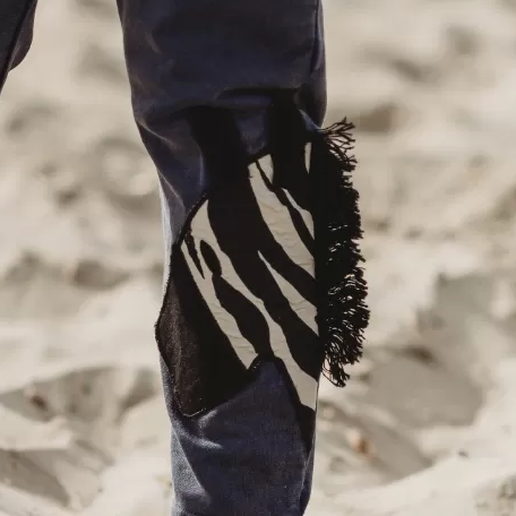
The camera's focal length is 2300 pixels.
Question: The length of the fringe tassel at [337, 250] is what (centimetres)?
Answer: 12.4

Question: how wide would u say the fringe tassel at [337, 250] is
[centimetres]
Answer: 2.0

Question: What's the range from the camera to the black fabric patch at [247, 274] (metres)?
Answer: 1.086

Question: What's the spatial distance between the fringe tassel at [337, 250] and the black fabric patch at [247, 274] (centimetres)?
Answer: 5.0

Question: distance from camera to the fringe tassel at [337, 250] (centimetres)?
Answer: 110.3

